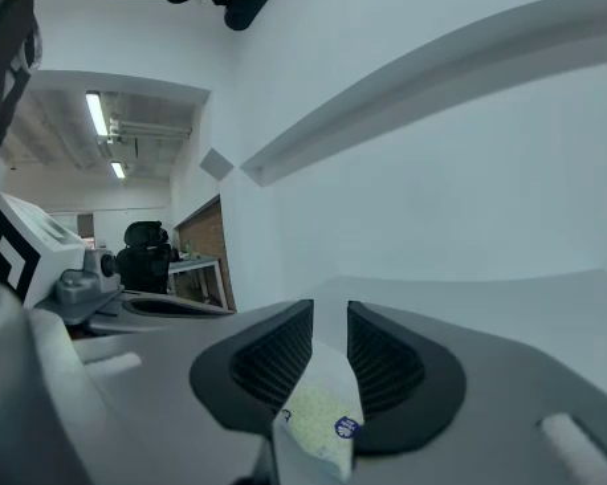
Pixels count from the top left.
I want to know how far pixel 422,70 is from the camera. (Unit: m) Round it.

0.45 meters, roughly.

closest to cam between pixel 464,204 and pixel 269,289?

Pixel 464,204 is closest.

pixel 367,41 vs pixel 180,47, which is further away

Pixel 180,47.

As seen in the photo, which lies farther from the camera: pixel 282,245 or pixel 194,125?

That's pixel 194,125.

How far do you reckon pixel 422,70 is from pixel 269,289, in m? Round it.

About 1.51 meters, straight-line.

